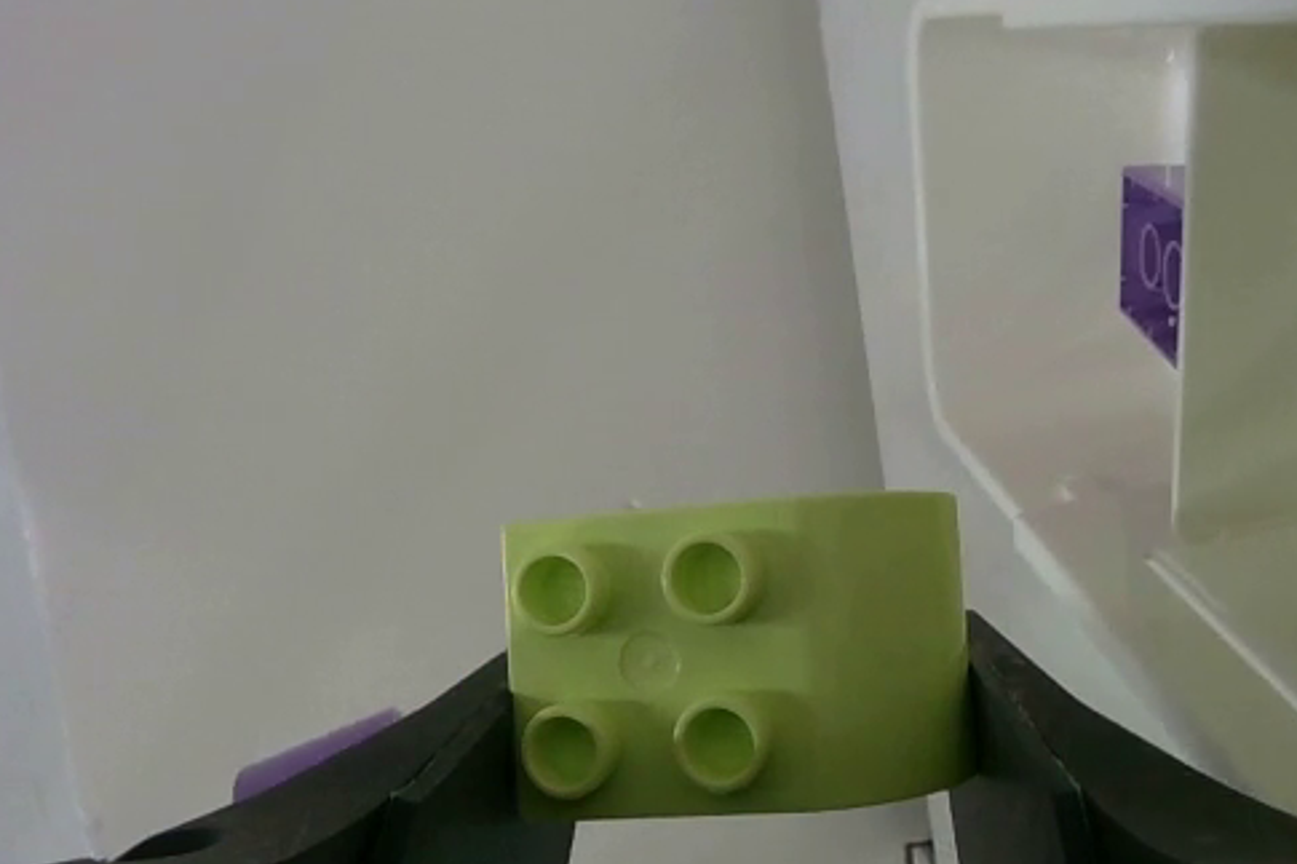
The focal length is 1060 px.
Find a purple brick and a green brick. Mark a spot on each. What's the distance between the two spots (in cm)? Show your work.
Purple brick: at (1153, 191), depth: about 20.7 cm
Green brick: at (726, 659), depth: about 10.7 cm
Offset across the image: about 10.8 cm
Depth offset = 20.7 - 10.7 = 10.0 cm
Straight-line distance = sqrt(offset across the image^2 + depth offset^2) = sqrt(10.8^2 + 10.0^2) = 14.7 cm
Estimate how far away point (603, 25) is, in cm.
70.4
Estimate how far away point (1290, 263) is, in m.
0.17
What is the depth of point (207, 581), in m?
0.69
